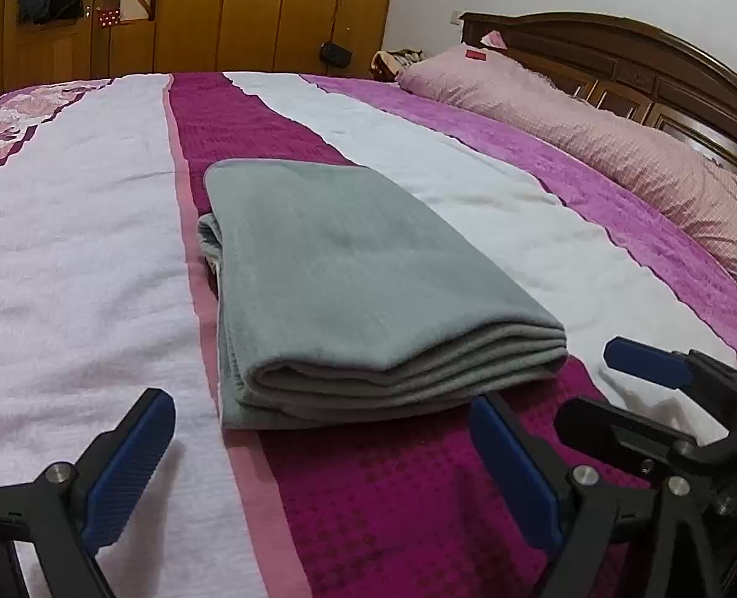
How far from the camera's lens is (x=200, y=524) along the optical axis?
0.302 ft

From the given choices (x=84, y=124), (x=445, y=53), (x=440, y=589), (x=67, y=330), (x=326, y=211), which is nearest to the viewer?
(x=440, y=589)

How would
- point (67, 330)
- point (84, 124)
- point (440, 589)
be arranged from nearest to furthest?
point (440, 589) → point (67, 330) → point (84, 124)

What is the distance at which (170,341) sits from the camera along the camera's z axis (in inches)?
5.68

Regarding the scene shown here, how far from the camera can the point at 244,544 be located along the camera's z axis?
9.2cm

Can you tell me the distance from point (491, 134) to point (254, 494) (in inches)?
32.56

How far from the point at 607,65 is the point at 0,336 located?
1.745m

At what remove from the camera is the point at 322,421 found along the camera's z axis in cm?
12.5

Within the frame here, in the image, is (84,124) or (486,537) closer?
(486,537)

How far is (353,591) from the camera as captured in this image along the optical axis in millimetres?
88

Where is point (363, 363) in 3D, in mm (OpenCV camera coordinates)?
(-1, 19, 113)

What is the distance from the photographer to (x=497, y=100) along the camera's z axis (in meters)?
1.003

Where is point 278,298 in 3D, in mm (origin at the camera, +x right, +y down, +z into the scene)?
(-29, 0, 121)

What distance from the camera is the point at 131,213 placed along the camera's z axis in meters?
0.216

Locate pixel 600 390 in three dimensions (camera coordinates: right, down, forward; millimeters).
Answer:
(136, 53, 185)

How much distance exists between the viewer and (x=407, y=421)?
144 mm

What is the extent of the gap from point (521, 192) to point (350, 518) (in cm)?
42.7

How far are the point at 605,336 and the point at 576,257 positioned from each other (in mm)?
120

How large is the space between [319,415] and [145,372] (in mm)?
72

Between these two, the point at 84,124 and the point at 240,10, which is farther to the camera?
the point at 240,10

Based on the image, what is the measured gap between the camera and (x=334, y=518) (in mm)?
106

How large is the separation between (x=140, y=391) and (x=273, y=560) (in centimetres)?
8.0
